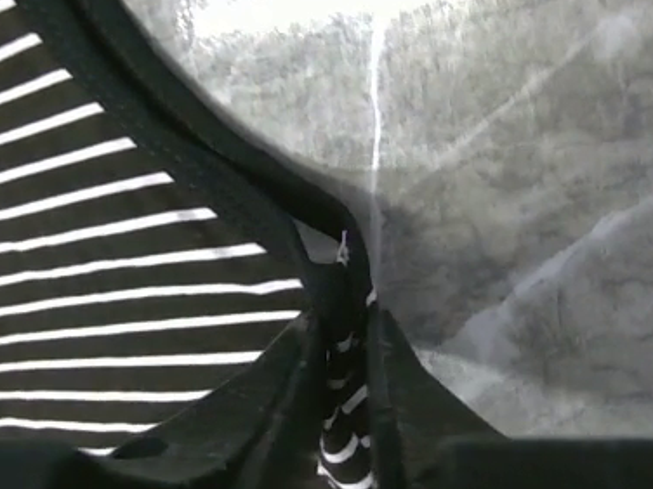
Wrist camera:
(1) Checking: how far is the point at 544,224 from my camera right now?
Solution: 128 millimeters
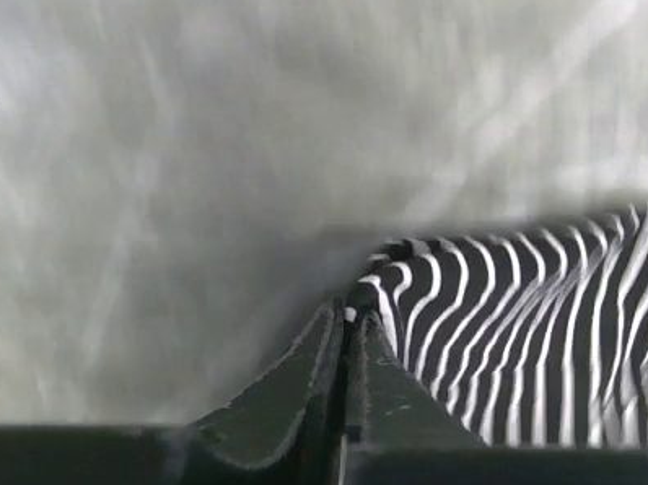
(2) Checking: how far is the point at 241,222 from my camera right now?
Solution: 175 millimeters
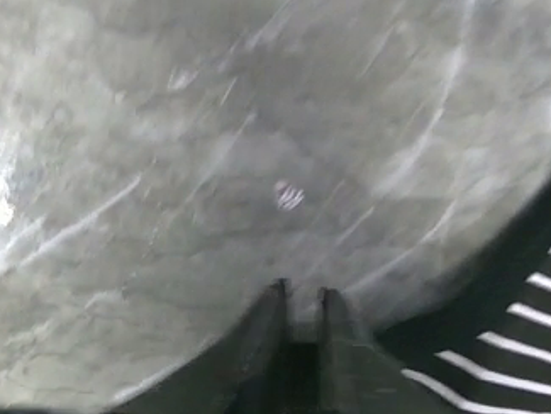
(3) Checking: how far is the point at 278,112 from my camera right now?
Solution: 149 millimeters
